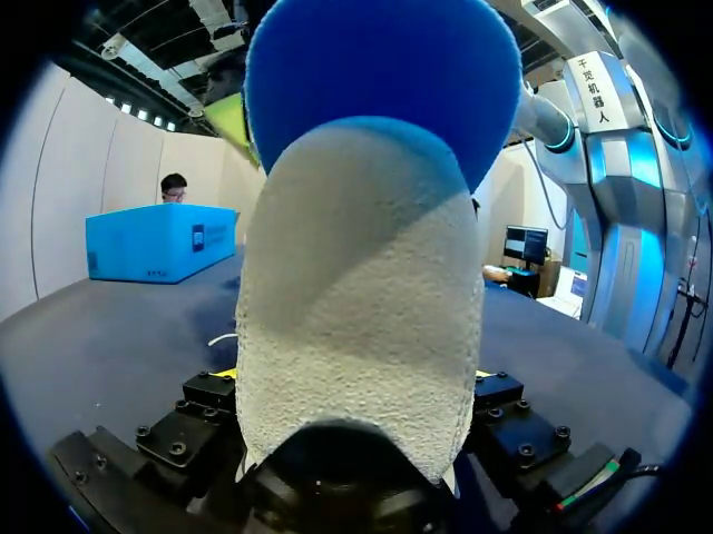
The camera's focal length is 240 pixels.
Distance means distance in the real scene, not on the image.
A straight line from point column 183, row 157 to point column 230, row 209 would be 2.18 metres long.
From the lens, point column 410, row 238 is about 0.05 metres away.
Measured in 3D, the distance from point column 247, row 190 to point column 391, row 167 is 2.69 metres.
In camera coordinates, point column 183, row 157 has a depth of 1.80 metres.
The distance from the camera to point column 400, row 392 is 0.05 metres.
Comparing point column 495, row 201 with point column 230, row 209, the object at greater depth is point column 495, row 201.
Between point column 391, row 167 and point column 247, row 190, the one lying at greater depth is point column 247, row 190.
